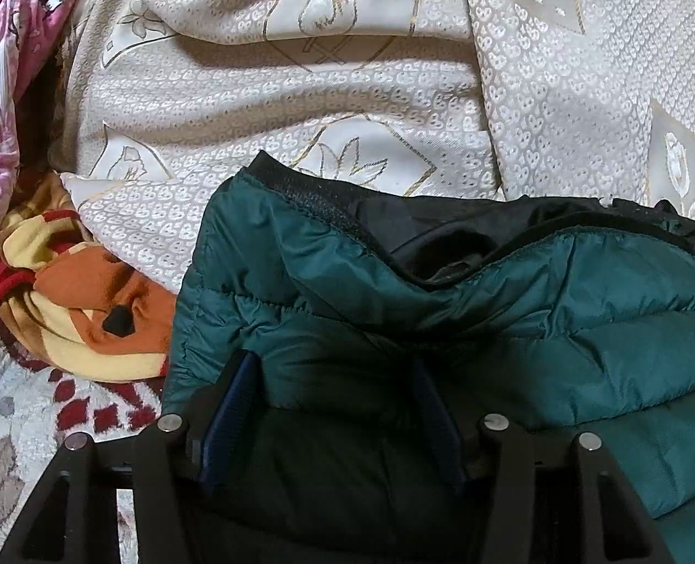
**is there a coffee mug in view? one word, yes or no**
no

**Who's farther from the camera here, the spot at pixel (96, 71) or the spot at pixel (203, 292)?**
the spot at pixel (96, 71)

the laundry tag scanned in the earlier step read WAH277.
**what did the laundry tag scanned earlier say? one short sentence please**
the laundry tag read WAH277.

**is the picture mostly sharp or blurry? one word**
sharp

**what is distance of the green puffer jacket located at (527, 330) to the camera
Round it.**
11 cm

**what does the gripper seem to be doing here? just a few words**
handling a quilted garment

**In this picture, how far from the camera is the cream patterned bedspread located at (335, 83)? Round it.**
20 cm

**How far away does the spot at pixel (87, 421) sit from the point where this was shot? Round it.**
16 cm

